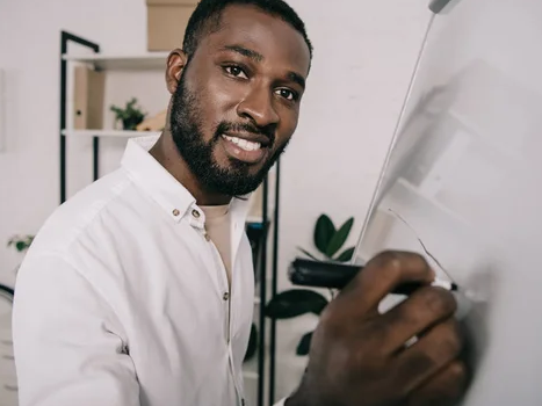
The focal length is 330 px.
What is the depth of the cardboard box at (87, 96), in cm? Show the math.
Edge pixels: (89, 64), (88, 129)
True size ≈ 33.4 cm
Size in the image = sqrt((89 - 88)^2 + (129 - 64)^2) = 65 px
Depth = focal length * true size / size in the image = 330 * 33.4 / 65 = 169.6 cm
